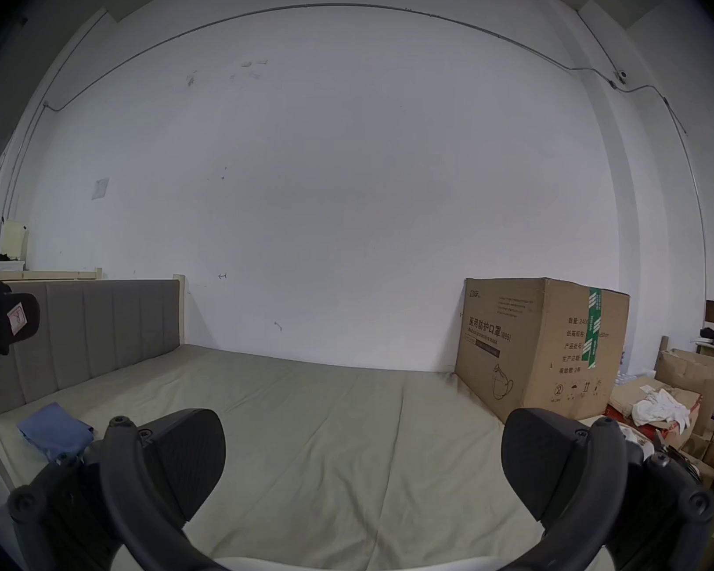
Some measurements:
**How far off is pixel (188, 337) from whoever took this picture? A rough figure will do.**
About 120 centimetres.

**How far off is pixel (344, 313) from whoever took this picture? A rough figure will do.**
About 120 centimetres.

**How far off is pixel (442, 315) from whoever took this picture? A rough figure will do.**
About 121 centimetres.

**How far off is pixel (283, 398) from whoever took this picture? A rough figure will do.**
About 77 centimetres.

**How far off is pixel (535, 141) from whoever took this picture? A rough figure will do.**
About 117 centimetres.

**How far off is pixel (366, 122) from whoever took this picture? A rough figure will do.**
About 119 centimetres.

